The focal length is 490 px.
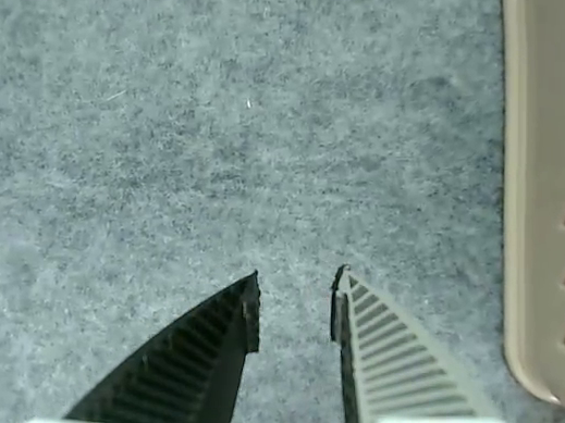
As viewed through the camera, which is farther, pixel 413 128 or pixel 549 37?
pixel 413 128

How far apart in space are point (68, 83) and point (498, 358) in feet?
0.550

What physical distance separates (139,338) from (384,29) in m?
0.130

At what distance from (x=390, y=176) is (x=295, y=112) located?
0.038 meters

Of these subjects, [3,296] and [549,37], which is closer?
[549,37]

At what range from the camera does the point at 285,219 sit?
0.531ft

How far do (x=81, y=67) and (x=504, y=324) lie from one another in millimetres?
162

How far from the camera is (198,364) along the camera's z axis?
0.099 meters

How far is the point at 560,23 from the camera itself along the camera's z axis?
0.134 m

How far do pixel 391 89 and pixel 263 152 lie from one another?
46mm

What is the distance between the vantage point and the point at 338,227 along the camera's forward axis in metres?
0.162

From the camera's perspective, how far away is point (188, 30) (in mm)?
163

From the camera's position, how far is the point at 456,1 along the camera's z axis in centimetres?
16.3

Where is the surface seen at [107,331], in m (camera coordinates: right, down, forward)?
(-0.058, 0.040, 0.162)

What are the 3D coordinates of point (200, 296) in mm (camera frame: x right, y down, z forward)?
(-27, 28, 162)

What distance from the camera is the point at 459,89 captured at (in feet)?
0.532

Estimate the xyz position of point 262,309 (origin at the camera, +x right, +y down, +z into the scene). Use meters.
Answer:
(-0.006, 0.032, 0.162)

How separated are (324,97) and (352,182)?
0.029 m

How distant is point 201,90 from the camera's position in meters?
0.163

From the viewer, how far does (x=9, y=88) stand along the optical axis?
0.163 meters
